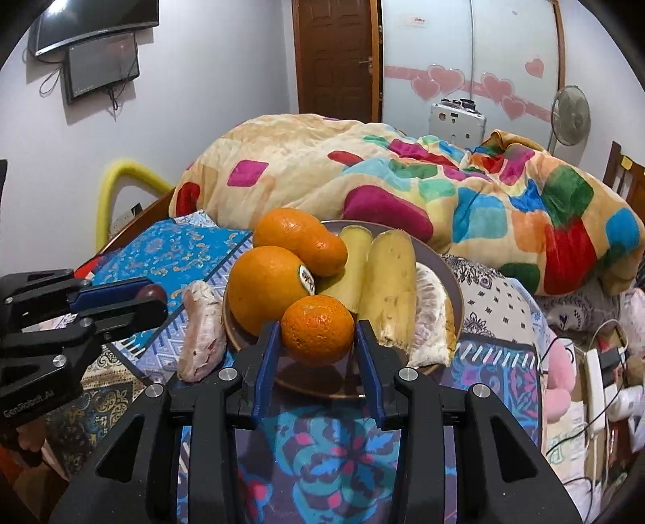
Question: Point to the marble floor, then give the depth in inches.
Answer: I don't see any marble floor in this image.

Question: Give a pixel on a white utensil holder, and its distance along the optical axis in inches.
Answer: This photo doesn't show any white utensil holder.

Question: how much further back is the surface at x=340, y=181 compared to the surface at x=213, y=274
Answer: by 6.6 in

Question: Does the photo show a small orange? Return a boolean.
Answer: True

Question: Locate a plate with one point.
Answer: x=319, y=383

Question: What's the camera's distance to the surface at x=358, y=188?
Answer: 15.4 in or so.

